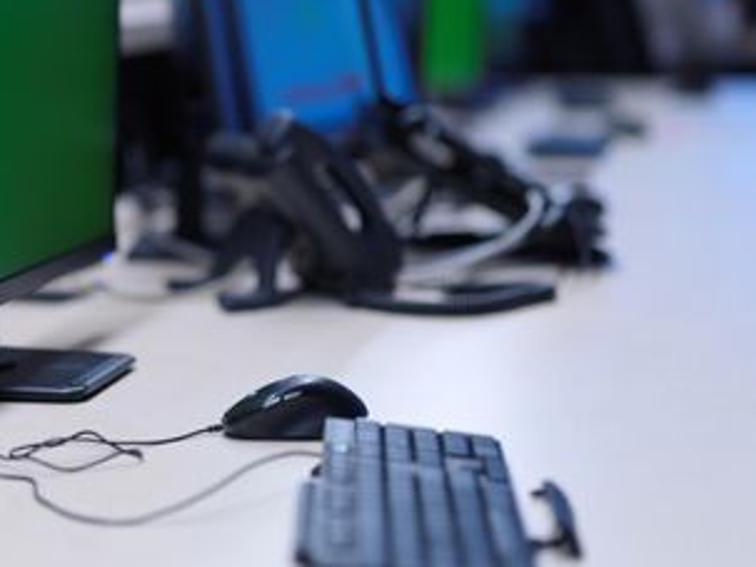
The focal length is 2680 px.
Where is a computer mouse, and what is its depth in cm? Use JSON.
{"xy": [290, 408], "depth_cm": 199.2}
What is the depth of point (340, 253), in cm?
254.3
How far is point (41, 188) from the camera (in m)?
2.209
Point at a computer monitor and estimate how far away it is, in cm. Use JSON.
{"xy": [3, 121], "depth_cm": 212.5}
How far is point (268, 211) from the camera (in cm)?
262.7
